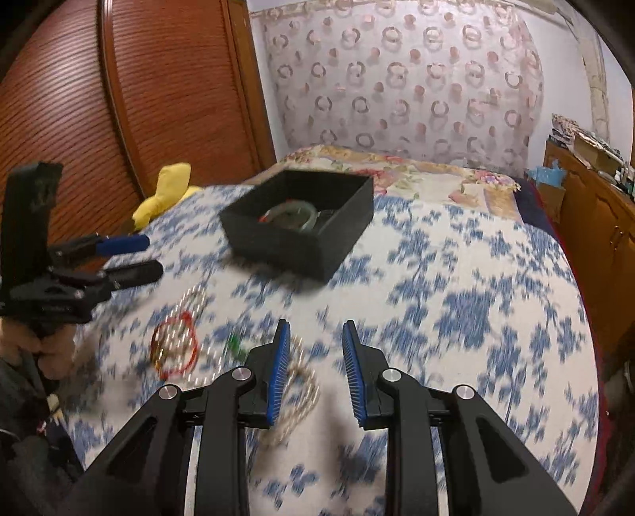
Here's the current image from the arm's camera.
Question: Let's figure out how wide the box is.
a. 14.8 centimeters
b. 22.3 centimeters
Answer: a. 14.8 centimeters

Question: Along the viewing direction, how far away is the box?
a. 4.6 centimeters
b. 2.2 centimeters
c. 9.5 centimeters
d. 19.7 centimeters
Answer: d. 19.7 centimeters

